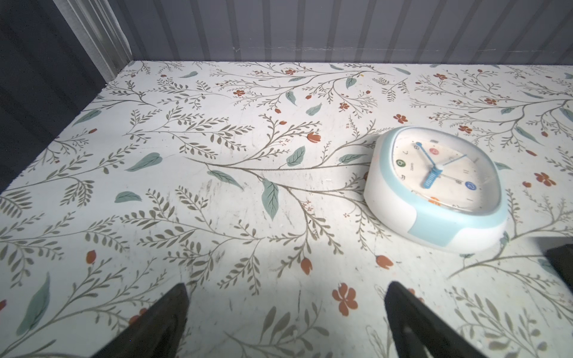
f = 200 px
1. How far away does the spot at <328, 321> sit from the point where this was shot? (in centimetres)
12.5 centimetres
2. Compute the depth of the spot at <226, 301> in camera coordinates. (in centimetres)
13.0 centimetres
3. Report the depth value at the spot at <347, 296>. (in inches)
5.3 inches
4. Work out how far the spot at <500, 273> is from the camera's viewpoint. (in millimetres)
144 millimetres
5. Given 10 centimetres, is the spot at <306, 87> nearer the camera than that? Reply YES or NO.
NO
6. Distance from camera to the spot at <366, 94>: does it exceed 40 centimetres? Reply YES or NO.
NO
